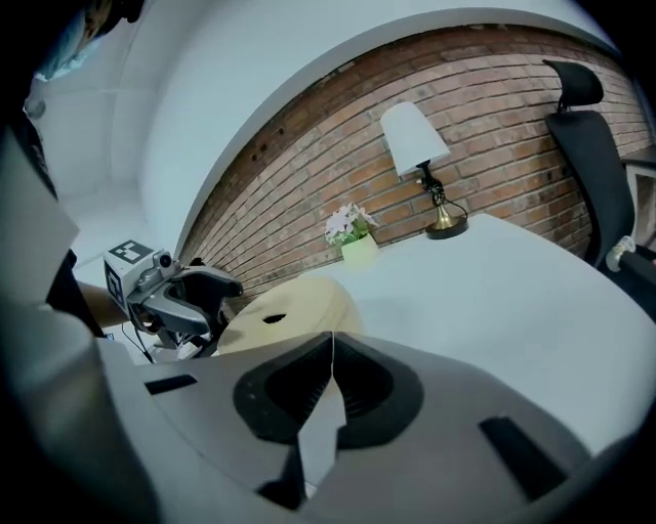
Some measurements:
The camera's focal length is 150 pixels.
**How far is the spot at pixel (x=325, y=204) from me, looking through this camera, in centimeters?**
60.3cm

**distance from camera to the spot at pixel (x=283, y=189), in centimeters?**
64.7cm

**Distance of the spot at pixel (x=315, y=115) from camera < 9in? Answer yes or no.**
no

